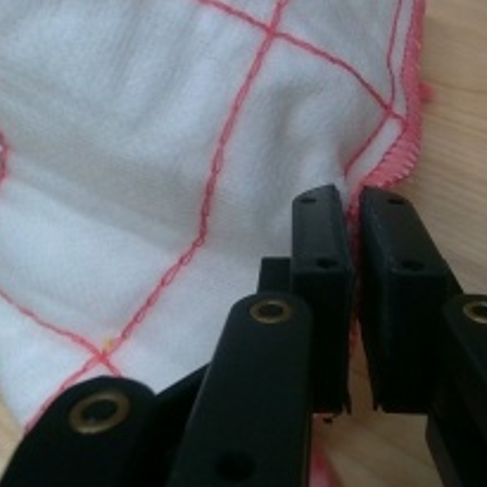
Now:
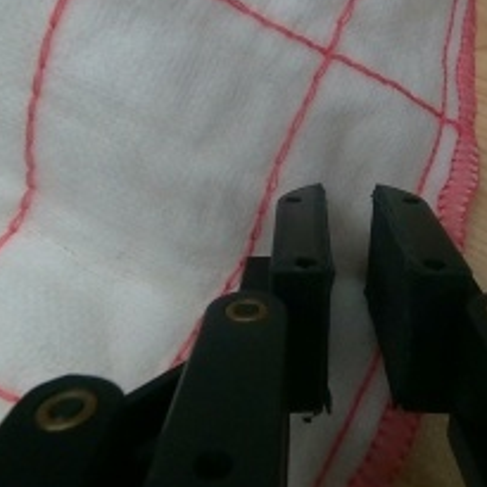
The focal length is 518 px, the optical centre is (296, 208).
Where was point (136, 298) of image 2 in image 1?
hidden
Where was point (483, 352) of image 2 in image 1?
on the gripper
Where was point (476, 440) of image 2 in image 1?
on the gripper
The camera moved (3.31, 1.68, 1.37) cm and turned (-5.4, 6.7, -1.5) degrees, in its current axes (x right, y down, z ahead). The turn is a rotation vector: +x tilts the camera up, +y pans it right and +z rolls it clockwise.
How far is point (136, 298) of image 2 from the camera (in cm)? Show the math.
Same point in image 1: hidden, so can't triangulate
Depth by eye: about 10.6 cm
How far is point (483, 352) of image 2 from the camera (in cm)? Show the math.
Same point in image 1: it moves with the camera, so can't triangulate
Depth by eye: about 6.5 cm
